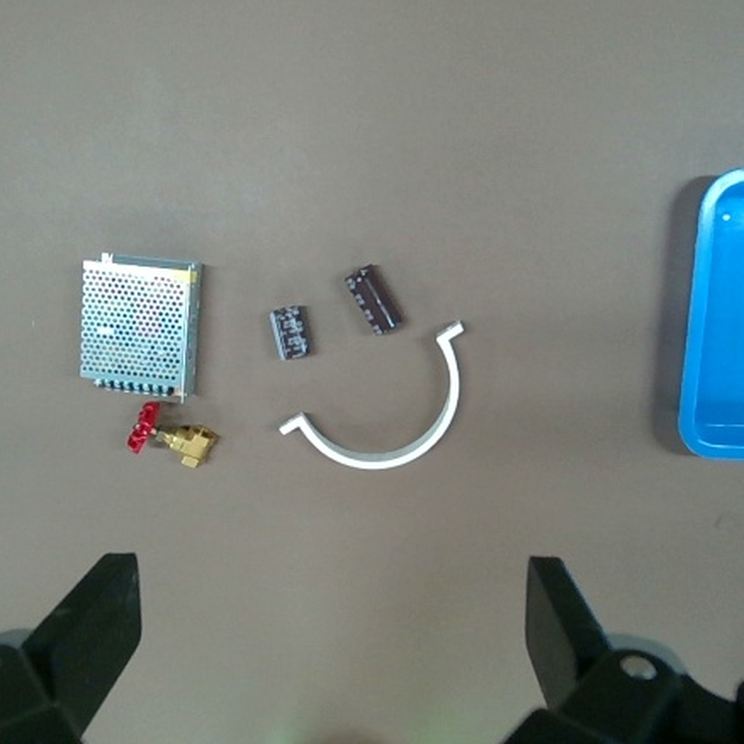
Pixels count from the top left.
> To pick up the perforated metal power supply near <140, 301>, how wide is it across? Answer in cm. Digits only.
10.6
